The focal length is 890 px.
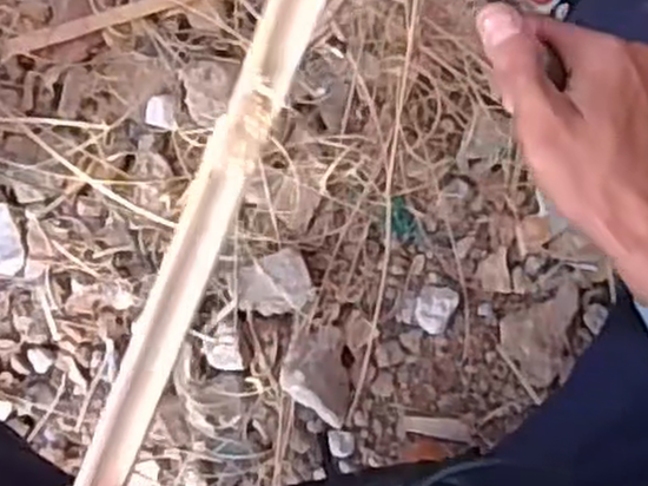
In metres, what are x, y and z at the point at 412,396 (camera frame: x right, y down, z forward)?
(0.093, 0.162, 0.945)

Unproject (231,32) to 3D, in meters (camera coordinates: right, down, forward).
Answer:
(-0.096, -0.218, 0.923)

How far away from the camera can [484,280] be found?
37.52 inches

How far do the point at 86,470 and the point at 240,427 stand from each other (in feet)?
1.752

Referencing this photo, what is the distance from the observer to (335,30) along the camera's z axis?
3.085 feet

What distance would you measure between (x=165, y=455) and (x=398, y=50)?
1.587 feet

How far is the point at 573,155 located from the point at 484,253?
1.724 ft

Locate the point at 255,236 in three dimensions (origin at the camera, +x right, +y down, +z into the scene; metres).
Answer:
(-0.072, -0.007, 0.927)

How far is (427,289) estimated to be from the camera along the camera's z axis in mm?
932

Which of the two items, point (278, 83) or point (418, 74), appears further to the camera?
point (418, 74)

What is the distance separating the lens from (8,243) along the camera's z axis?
932mm

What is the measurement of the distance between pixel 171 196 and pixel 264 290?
0.141 metres

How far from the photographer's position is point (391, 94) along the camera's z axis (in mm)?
935

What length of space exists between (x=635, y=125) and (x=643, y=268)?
0.226ft

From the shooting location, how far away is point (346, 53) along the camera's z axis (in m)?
0.942

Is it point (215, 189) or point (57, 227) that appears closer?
point (215, 189)

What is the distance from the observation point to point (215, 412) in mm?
900

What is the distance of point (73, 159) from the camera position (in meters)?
0.930

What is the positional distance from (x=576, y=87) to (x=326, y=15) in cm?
54.0

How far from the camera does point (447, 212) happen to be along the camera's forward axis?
94.2 cm
